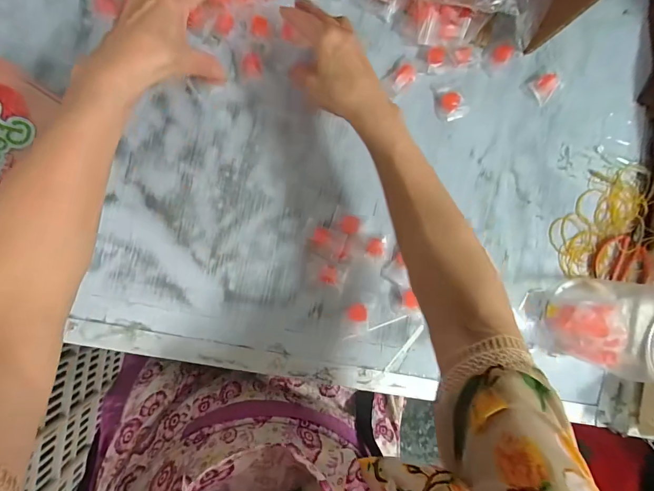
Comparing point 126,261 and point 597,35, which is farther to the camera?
point 597,35

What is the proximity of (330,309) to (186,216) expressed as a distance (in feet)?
0.630

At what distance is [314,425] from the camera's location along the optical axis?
0.373 meters

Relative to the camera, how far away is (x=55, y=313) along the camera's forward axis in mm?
234

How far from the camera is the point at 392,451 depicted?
0.435 m

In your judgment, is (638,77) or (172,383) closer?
(172,383)

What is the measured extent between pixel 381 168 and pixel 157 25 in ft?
0.725

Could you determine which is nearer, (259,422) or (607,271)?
(259,422)

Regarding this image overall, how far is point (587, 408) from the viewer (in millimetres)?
445

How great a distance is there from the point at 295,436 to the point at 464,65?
0.483m

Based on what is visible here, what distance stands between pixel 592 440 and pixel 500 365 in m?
0.719

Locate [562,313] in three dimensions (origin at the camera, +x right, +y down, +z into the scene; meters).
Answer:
(0.285, 0.082, 0.409)

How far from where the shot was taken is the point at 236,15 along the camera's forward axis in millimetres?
384

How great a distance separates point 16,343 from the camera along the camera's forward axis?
20.6 cm

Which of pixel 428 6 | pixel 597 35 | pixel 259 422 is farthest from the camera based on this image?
pixel 597 35

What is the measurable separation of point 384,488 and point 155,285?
28.6 cm

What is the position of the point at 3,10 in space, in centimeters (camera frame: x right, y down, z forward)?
(-33.7, -24.5, 35.3)

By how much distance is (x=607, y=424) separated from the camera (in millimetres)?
444

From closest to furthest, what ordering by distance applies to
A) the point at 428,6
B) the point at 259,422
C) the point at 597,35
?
the point at 259,422 → the point at 428,6 → the point at 597,35

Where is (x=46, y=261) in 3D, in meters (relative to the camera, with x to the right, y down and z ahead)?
(-0.188, 0.010, 0.227)

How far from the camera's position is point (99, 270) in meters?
0.355

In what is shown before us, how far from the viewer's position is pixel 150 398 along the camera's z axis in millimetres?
404

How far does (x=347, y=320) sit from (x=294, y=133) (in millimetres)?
227
